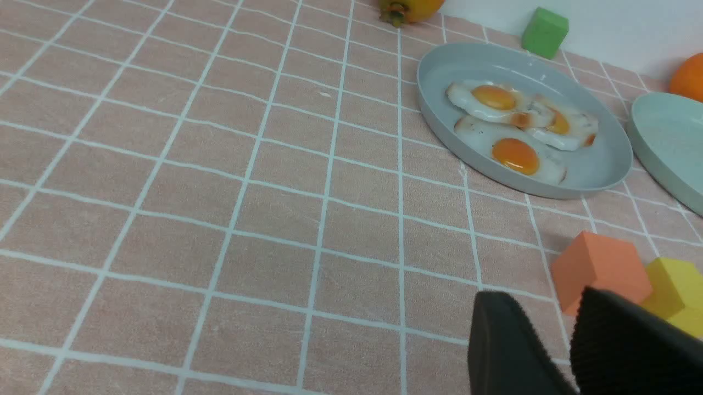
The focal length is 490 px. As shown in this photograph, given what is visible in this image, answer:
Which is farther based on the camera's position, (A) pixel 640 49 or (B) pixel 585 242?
(A) pixel 640 49

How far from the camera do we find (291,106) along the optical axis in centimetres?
39.5

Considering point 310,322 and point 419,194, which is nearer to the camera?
point 310,322

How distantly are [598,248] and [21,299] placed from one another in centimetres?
30.8

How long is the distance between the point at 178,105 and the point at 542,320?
0.284 metres

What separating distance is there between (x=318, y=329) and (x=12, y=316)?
136mm

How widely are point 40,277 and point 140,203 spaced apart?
0.212 ft

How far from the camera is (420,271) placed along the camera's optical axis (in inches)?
12.44

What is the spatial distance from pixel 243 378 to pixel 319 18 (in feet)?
1.295

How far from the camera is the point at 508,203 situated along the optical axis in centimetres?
39.6

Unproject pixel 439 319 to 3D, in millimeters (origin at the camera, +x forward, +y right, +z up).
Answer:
(293, 49, -69)

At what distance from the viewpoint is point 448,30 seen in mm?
579

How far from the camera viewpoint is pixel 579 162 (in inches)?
17.33

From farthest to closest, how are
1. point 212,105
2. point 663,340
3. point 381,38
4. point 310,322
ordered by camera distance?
point 381,38 > point 212,105 > point 310,322 > point 663,340

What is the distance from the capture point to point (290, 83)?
0.418 m

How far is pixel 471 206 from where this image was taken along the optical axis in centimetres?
38.0

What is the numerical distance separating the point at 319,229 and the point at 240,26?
0.807 ft

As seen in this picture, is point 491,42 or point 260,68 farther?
point 491,42

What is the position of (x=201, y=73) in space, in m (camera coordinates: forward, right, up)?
(0.385, -0.119, 0.101)

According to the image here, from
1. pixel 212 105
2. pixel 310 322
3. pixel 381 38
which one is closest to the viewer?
pixel 310 322

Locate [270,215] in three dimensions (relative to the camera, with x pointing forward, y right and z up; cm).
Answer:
(30.4, -5.2, -0.8)

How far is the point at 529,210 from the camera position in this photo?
0.397 meters

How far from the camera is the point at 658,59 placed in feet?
1.918
